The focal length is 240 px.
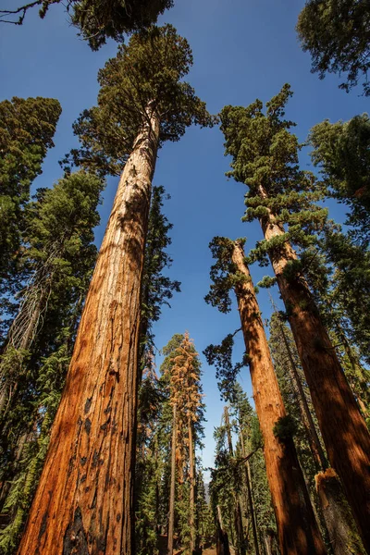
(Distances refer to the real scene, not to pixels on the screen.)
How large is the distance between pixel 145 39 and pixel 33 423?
531 inches

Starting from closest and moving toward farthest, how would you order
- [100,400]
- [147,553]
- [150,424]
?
[100,400] → [147,553] → [150,424]

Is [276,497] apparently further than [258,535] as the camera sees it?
No

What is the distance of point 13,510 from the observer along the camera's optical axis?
7711 mm

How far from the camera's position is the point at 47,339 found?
13.5 metres

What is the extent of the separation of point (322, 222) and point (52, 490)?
26.1 feet

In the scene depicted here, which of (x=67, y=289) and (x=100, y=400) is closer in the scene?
(x=100, y=400)

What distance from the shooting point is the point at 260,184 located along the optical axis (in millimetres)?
9078

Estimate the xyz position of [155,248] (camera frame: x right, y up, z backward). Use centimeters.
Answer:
(-154, 154, -1246)

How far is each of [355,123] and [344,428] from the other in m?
13.0

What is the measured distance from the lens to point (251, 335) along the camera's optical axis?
6.55 metres

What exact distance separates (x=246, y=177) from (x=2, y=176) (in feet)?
42.8

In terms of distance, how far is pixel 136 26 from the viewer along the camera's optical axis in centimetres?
637

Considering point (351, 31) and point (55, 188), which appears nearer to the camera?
point (351, 31)

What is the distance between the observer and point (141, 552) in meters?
9.04

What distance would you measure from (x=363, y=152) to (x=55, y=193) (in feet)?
49.3

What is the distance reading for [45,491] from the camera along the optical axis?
1361 millimetres

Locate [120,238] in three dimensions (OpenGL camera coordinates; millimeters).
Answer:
(-814, 498, -2980)

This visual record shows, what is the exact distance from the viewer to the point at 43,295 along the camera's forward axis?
10.1m

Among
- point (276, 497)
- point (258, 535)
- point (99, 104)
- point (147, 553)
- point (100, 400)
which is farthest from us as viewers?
point (258, 535)

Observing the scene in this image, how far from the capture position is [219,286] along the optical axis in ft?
26.0

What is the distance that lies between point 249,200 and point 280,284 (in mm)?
3224

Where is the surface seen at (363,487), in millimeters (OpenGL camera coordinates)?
(2730, -3196, -3592)
